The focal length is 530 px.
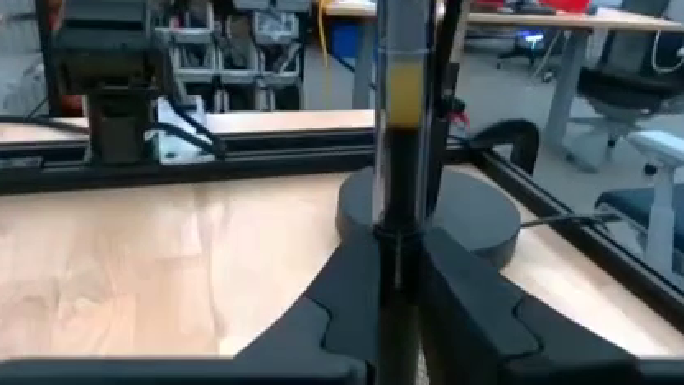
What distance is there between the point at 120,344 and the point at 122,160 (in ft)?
0.68

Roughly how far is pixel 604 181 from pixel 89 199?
8.477 ft

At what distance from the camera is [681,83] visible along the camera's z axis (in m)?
2.60

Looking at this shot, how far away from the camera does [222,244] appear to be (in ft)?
1.35

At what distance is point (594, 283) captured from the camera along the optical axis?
403 mm

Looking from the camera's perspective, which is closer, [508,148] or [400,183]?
[400,183]

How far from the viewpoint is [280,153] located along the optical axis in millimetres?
528

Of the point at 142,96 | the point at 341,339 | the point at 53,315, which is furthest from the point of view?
the point at 142,96

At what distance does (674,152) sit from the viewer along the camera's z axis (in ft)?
4.04

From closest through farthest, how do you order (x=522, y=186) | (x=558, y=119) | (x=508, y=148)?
(x=522, y=186)
(x=508, y=148)
(x=558, y=119)

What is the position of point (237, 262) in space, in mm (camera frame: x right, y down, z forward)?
(-77, 51, 393)

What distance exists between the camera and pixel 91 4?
41.7cm

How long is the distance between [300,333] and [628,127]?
320.5 centimetres

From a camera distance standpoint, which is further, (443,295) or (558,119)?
(558,119)

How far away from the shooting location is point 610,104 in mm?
2744

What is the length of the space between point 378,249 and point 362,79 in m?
2.52

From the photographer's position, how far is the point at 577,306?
378 mm

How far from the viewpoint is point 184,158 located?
49.2 centimetres

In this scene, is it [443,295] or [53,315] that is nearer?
[443,295]

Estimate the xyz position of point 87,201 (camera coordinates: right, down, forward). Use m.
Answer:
(-0.216, 0.007, 0.449)

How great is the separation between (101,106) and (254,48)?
1.66 meters

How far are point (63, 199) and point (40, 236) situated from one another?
0.06 meters

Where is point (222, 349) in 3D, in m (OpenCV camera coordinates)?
(-0.070, 0.092, 0.316)
